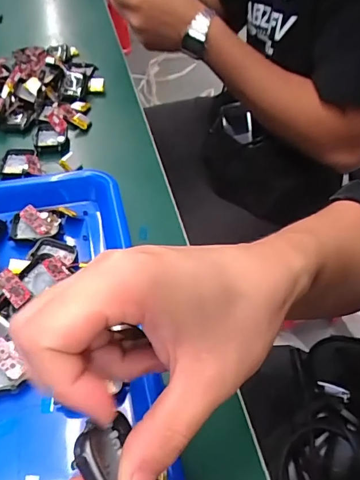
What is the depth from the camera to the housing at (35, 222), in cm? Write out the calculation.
Opposite edges: (12, 222), (61, 222)
Actual size across the view ≈ 4.4 cm
Size in pixels = 61 − 12 = 49 px
Focal length ≈ 420 px
Distance from the camera = focal length × actual size / size in pixels = 420 × 4.4 / 49 = 37.7 cm
